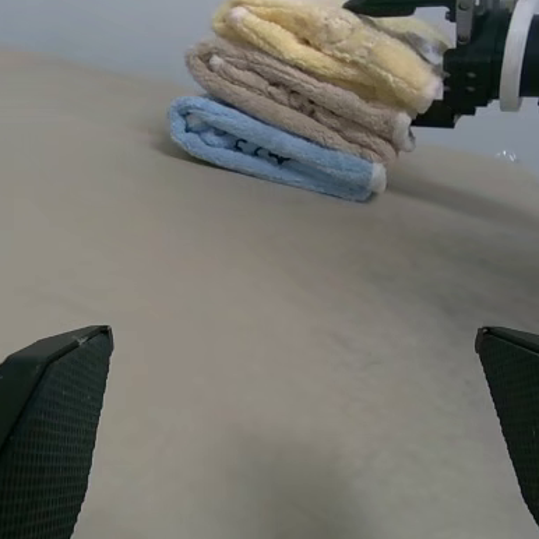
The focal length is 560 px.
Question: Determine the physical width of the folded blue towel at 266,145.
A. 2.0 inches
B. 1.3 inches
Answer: B.

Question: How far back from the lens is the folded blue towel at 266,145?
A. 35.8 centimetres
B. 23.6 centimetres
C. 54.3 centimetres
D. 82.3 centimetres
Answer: A.

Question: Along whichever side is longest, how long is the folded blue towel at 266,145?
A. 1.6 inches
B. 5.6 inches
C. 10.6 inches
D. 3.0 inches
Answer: B.

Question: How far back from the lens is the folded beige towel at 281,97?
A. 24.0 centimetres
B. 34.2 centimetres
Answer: B.

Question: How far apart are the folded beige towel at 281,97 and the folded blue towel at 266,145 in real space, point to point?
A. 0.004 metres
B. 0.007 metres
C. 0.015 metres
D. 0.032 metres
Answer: D.

